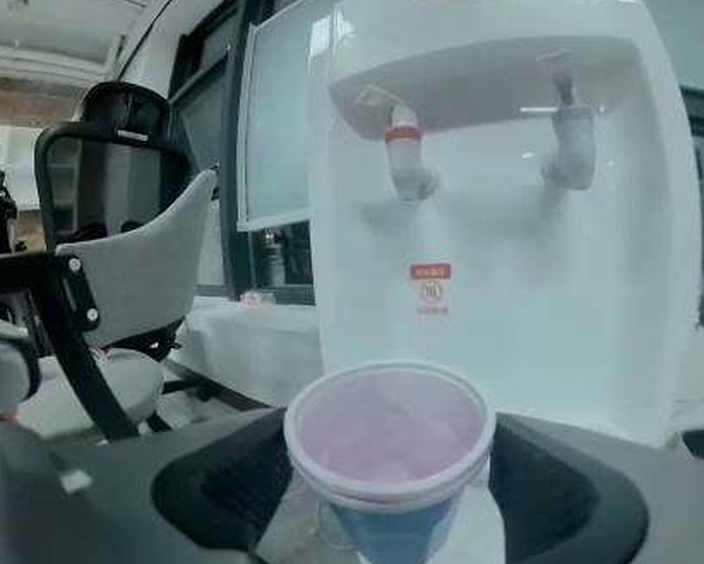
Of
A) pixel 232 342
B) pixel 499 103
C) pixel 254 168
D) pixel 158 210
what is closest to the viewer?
pixel 499 103

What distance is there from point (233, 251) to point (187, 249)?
93.4cm

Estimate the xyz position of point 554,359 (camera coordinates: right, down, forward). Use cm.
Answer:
(14.9, 5.8, 15.3)

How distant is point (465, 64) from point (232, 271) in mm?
1300

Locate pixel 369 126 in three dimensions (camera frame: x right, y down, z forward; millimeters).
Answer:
(12, -137, 208)

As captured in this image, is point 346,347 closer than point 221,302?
Yes

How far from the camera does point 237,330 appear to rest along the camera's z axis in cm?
85.9

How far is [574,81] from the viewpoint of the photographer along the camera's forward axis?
11.7 centimetres

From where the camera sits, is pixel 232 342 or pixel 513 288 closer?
pixel 513 288

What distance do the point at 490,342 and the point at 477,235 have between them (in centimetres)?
8.3

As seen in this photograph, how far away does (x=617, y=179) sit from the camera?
0.116 meters

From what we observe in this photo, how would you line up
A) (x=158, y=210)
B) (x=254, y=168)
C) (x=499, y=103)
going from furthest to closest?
1. (x=254, y=168)
2. (x=158, y=210)
3. (x=499, y=103)

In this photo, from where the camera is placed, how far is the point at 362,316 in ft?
0.746

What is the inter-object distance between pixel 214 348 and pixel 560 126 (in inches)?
44.66

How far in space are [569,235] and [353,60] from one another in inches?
8.63

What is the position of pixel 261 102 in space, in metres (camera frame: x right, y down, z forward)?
(-0.495, -0.931, 1.186)

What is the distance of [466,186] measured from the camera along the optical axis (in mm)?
179

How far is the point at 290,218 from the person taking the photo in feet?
3.874

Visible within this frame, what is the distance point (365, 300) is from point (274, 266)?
3.986ft

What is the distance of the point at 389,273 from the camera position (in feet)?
0.719

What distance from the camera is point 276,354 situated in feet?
2.513

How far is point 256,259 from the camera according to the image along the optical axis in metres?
1.342
